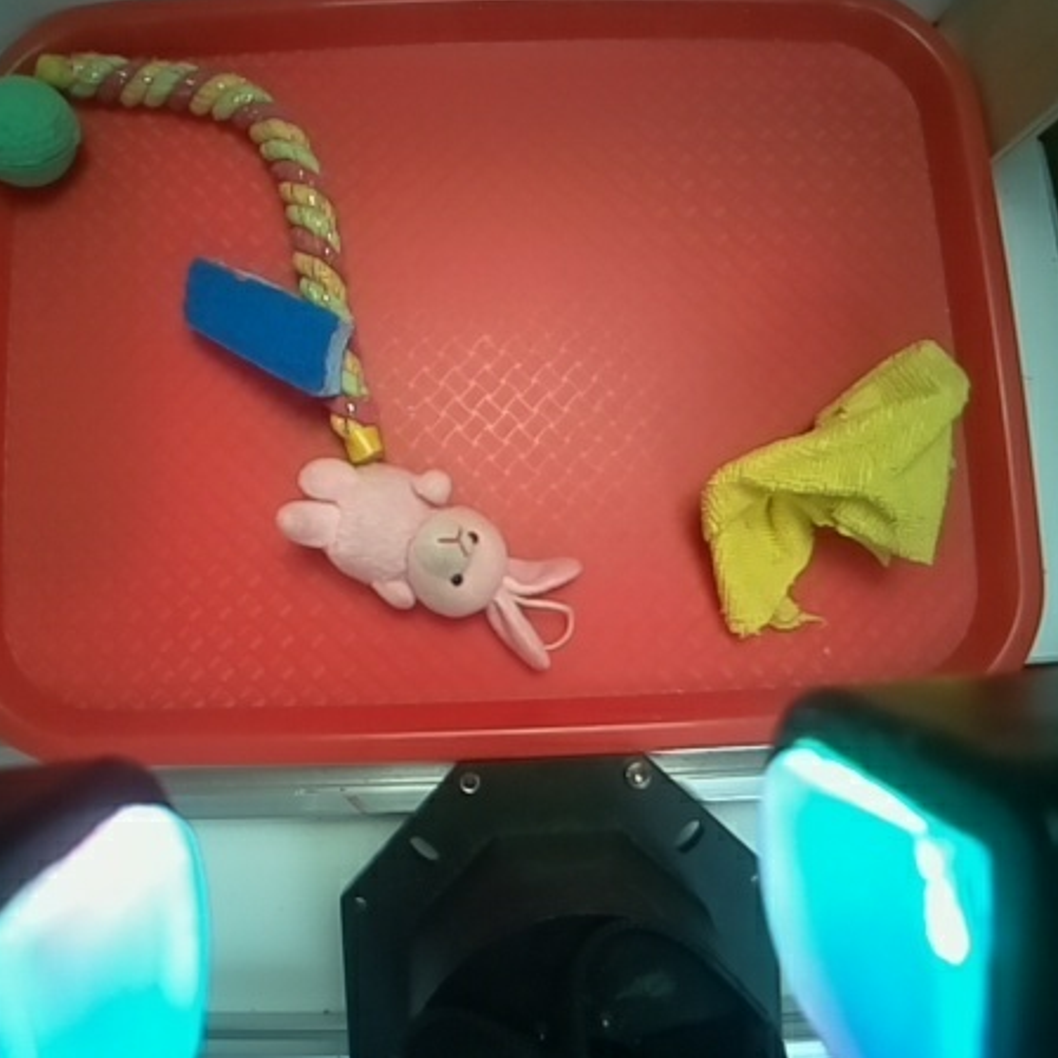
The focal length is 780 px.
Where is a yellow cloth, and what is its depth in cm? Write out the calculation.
Location: (841, 482)
Edges: (715, 588), (954, 431)
Span in the image = √((954 - 715)² + (588 - 431)²) = 286 px
True span ≈ 9.6 cm
Depth = focal length × true span / span in the image = 780 × 9.6 / 286 = 26.2 cm
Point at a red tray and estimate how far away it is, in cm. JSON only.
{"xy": [719, 239], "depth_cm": 30.6}
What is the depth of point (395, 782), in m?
0.286
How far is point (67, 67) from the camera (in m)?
0.302
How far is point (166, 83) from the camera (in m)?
0.300
